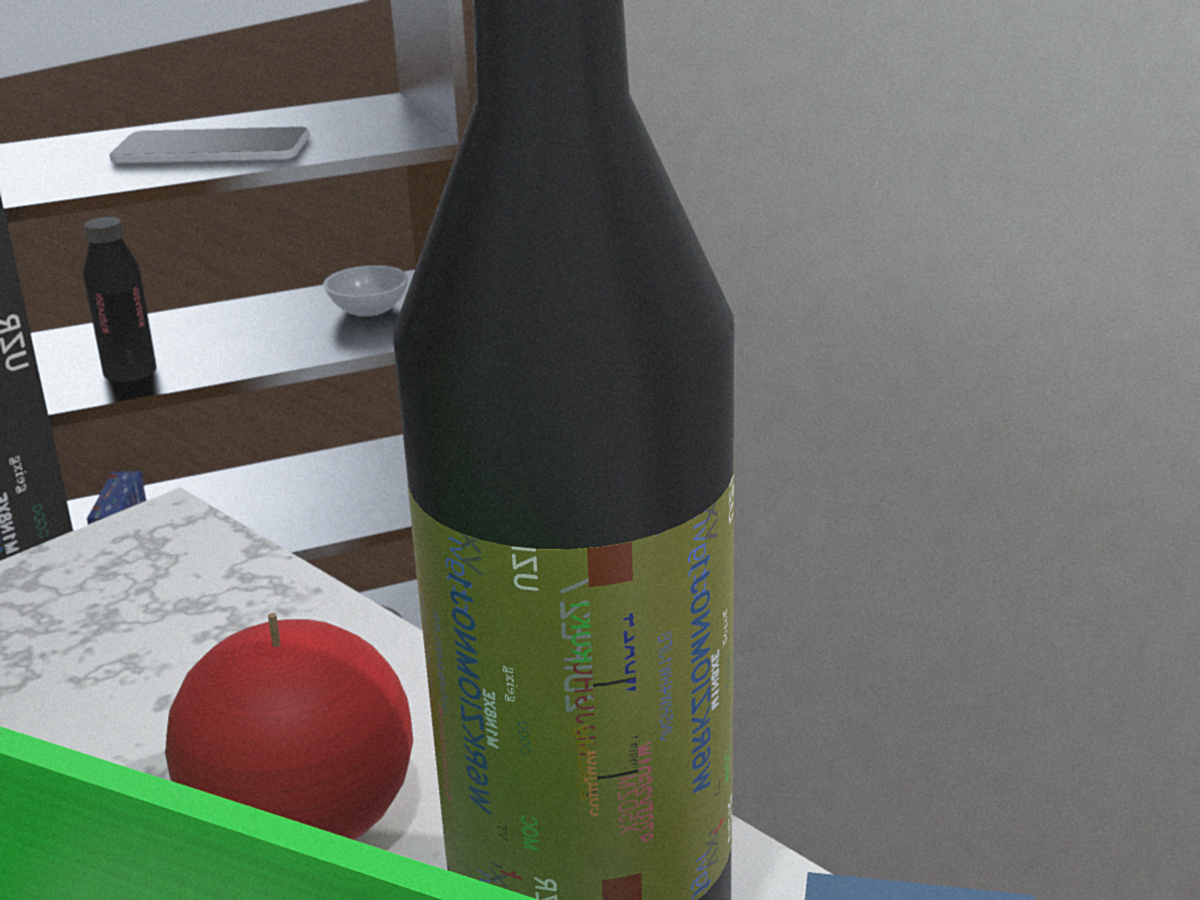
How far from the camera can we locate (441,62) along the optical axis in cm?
136.0

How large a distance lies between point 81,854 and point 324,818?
0.121 metres

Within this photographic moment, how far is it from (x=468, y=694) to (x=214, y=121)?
1.195 m

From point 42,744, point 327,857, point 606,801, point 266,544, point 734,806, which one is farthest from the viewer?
point 734,806

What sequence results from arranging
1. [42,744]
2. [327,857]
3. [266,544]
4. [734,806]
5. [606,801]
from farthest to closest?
[734,806]
[266,544]
[606,801]
[42,744]
[327,857]

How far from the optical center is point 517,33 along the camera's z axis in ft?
1.010

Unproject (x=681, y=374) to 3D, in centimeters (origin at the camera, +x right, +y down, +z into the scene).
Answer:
(1.7, -1.6, 32.5)

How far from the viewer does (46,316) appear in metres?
3.035

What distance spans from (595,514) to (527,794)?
0.077m

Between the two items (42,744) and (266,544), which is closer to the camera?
(42,744)

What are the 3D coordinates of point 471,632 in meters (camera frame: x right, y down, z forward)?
(-0.029, 0.041, 0.352)

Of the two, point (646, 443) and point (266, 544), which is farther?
point (266, 544)

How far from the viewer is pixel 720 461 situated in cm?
34.8

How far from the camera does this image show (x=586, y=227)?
316 millimetres

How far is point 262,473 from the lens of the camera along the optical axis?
1612 mm

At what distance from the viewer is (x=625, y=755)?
0.361m

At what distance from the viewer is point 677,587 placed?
0.348m

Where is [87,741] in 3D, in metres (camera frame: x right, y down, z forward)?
(-0.171, 0.097, 0.526)

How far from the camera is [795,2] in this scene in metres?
0.650

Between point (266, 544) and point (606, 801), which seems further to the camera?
point (266, 544)

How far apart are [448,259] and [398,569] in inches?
73.16

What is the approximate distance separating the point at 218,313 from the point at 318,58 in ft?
11.698

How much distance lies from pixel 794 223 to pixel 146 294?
103.51 inches
